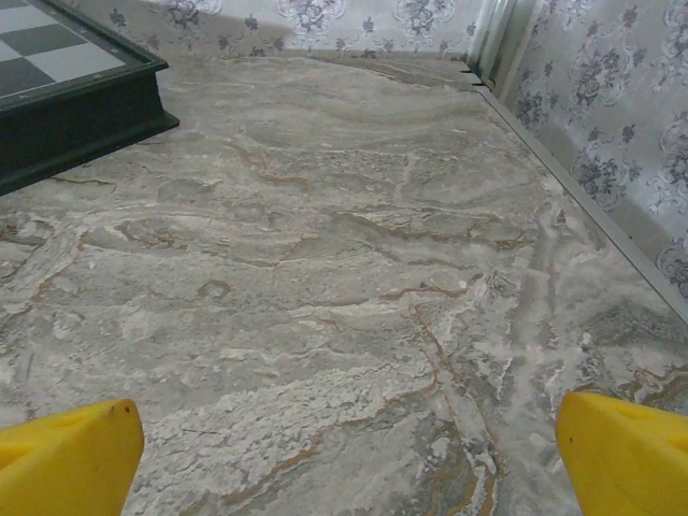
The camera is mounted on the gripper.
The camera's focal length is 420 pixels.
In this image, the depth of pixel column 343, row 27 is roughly 419 millimeters.
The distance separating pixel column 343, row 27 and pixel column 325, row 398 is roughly 382 millimeters.
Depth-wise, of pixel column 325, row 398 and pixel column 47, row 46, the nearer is pixel column 325, row 398.
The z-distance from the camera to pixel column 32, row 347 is 169 millimeters.
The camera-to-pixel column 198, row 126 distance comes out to 291 millimeters.
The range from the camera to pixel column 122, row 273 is 199 millimeters.
